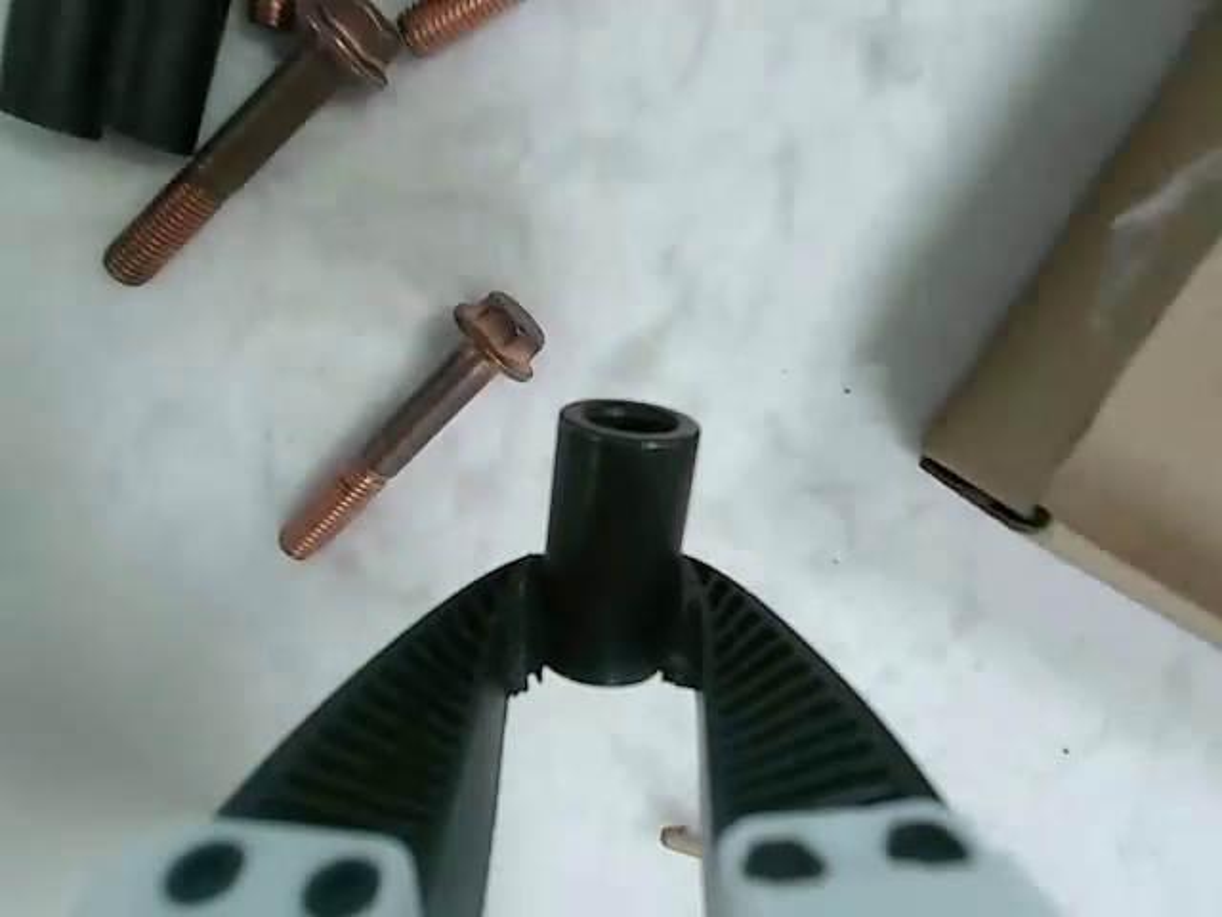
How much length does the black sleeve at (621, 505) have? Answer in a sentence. The overall length of the black sleeve at (621, 505) works out to 4.0 cm.
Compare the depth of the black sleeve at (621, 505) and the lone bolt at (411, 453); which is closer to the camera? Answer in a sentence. Of the black sleeve at (621, 505) and the lone bolt at (411, 453), the camera is closer to the black sleeve.
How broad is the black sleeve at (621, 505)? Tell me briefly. The black sleeve at (621, 505) has a width of 1.8 cm.
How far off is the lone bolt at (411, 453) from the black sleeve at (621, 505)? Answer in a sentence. Measured in 3D, the distance from the black sleeve at (621, 505) to the lone bolt at (411, 453) is 8.0 cm.
